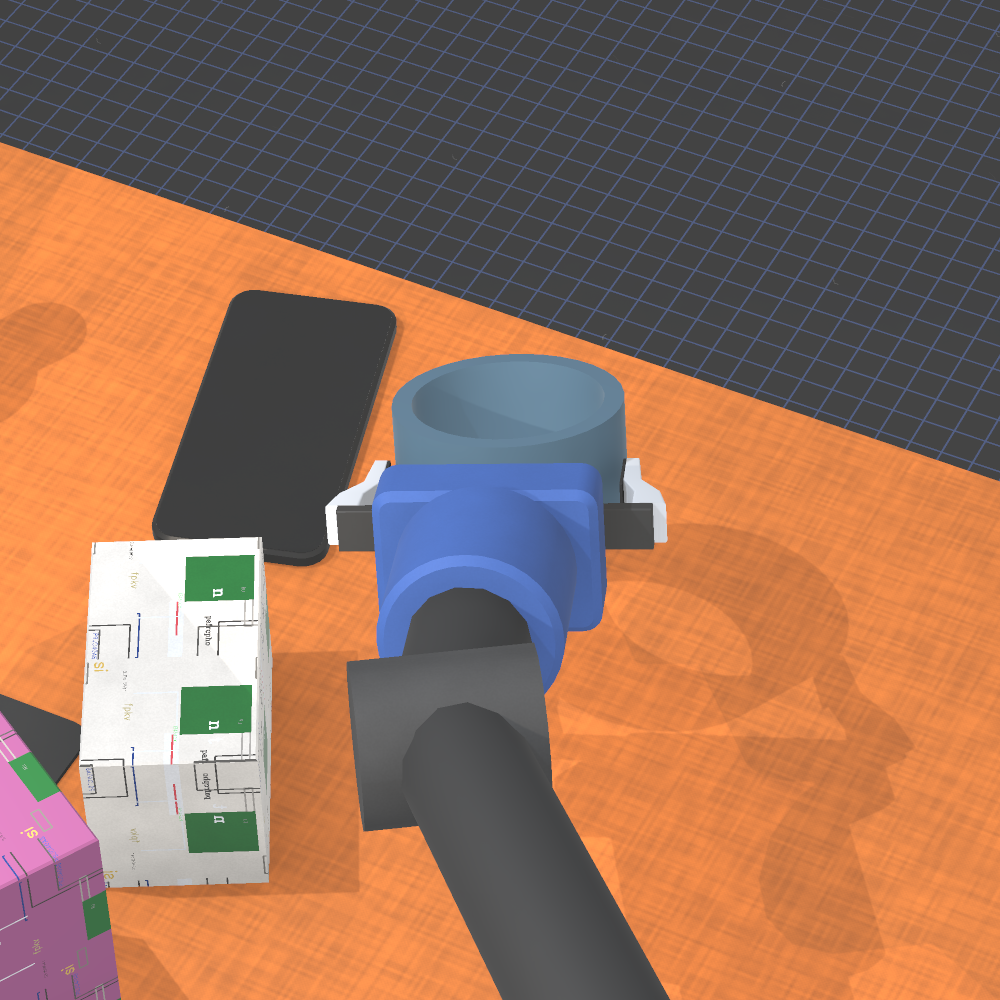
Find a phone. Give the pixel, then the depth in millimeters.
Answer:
(277, 423), 1737 millimeters

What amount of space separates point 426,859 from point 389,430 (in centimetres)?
24.1

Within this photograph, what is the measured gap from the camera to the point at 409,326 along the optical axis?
179.0 centimetres

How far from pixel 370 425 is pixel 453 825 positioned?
1.592ft

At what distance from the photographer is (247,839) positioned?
1550 millimetres

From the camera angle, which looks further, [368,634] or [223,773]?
[368,634]

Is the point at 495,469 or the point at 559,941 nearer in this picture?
the point at 559,941

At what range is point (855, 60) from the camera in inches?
131.98

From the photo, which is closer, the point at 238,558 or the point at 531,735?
the point at 531,735

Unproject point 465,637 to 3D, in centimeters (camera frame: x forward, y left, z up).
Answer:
(138.5, 1.2, -4.8)

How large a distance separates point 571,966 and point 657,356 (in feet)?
6.365

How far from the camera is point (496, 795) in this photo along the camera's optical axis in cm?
128.3

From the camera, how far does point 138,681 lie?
1.545m

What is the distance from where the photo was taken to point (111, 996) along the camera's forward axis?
4.466 feet

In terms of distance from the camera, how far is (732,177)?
325.2 centimetres

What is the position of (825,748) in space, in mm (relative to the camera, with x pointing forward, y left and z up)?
(1614, -132, -101)

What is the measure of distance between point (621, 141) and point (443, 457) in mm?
1777

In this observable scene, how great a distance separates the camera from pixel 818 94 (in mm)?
3323
